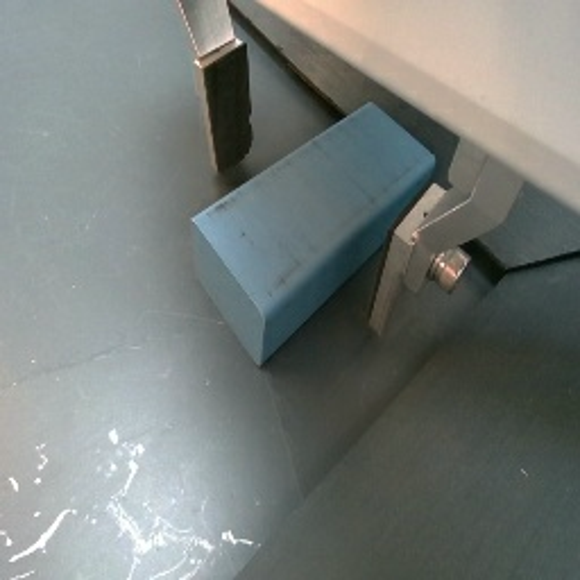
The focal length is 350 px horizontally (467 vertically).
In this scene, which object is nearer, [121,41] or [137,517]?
[137,517]

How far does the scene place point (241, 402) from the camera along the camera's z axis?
0.398ft

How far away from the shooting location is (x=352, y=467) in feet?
0.337

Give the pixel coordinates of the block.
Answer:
(309, 227)

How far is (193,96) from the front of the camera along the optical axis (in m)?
0.197

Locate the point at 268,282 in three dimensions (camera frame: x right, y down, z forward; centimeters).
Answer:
(-0.5, -0.2, 11.3)

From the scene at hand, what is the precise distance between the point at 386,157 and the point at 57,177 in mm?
146

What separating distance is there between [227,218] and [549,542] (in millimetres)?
106

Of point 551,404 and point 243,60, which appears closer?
point 551,404

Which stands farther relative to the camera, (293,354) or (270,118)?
(270,118)

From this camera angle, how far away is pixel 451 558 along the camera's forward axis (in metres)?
0.073

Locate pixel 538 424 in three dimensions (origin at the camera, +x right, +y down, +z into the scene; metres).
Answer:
(0.064, 0.026, 0.088)

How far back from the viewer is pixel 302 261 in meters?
0.118

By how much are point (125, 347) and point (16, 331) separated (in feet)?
0.125

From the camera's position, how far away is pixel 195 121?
0.187 meters

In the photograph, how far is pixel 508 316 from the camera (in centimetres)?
12.8

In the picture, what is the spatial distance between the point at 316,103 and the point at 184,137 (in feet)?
0.255

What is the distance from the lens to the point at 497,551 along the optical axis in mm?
70
